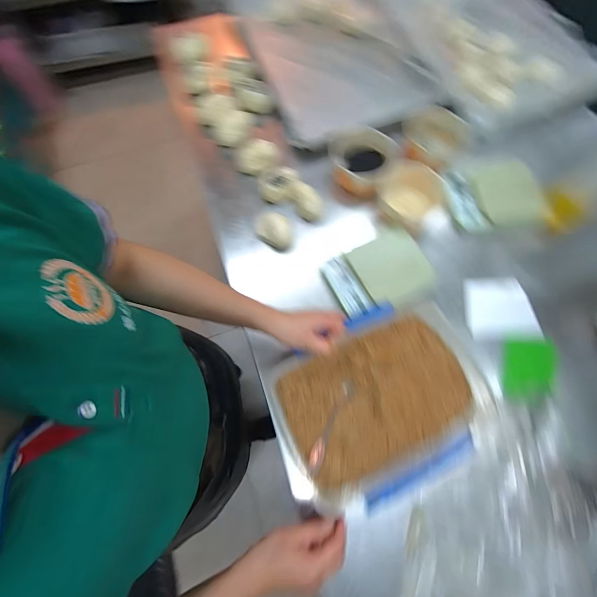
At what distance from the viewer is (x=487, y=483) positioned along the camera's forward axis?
49.8cm

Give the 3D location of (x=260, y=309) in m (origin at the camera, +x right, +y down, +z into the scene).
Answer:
(-0.056, 0.014, 0.467)

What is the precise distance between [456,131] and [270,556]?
0.86 m

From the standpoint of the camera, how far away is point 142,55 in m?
2.07

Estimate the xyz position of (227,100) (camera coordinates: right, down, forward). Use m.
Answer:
(-0.175, -0.493, 0.748)

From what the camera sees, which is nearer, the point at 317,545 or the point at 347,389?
the point at 317,545

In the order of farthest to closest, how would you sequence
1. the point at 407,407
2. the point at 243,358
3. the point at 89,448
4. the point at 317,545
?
the point at 243,358 → the point at 407,407 → the point at 317,545 → the point at 89,448

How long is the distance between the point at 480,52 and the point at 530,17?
377mm

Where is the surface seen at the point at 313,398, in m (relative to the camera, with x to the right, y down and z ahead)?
(0.025, 0.159, 0.515)

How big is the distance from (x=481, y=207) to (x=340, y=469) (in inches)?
23.18

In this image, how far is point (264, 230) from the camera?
635 millimetres

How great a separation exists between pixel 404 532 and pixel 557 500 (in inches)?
8.86

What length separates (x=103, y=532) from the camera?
0.704ft

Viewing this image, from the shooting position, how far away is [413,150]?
2.188 feet

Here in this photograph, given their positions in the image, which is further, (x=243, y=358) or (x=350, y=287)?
(x=243, y=358)

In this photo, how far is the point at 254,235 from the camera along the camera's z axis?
65.3 centimetres

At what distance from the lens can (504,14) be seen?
896 millimetres

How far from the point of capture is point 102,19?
192.2cm

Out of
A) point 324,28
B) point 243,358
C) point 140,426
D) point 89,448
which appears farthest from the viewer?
point 243,358

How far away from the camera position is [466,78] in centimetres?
77.2

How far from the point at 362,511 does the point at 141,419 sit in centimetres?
46.6

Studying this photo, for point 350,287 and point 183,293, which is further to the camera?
point 350,287

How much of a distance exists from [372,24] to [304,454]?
108.1 centimetres
